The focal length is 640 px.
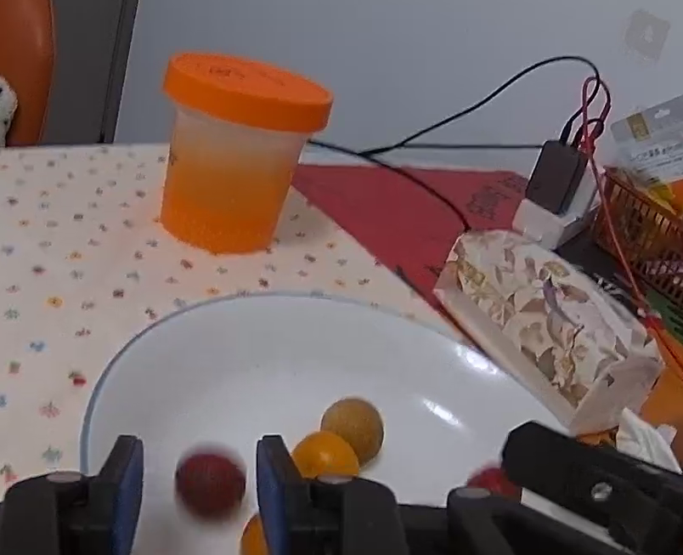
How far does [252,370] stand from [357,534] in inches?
7.02

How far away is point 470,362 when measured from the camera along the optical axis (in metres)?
0.289

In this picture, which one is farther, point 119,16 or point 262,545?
point 119,16

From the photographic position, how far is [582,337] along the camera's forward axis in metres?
0.318

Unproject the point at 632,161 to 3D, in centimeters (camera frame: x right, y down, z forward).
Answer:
(34.7, -13.5, 68.0)

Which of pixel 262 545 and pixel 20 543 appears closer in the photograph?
pixel 20 543

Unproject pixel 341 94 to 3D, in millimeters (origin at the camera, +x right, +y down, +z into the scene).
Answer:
(9, -323, 1097)

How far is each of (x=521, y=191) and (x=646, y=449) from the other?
50.7cm

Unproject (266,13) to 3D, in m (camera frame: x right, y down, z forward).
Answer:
(-0.133, -0.536, 1.202)

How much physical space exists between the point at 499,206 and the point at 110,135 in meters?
1.399

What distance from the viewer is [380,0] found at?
1.001m

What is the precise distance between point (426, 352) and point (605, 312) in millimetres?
118

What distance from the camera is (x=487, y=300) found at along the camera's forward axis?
376 millimetres

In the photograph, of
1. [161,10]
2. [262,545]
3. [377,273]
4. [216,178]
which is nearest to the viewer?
[262,545]

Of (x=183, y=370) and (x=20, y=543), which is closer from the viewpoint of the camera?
(x=20, y=543)

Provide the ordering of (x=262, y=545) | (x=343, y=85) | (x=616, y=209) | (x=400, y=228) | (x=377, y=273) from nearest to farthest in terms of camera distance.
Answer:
1. (x=262, y=545)
2. (x=377, y=273)
3. (x=400, y=228)
4. (x=616, y=209)
5. (x=343, y=85)

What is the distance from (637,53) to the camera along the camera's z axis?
2.343 feet

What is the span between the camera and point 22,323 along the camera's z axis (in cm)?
25.9

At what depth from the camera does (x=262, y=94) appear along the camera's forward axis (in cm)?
32.8

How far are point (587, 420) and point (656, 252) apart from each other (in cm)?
37.6

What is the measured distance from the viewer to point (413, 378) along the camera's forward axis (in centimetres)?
28.7

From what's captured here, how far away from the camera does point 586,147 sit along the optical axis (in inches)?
23.96

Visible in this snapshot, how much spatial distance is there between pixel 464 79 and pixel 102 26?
3.574ft
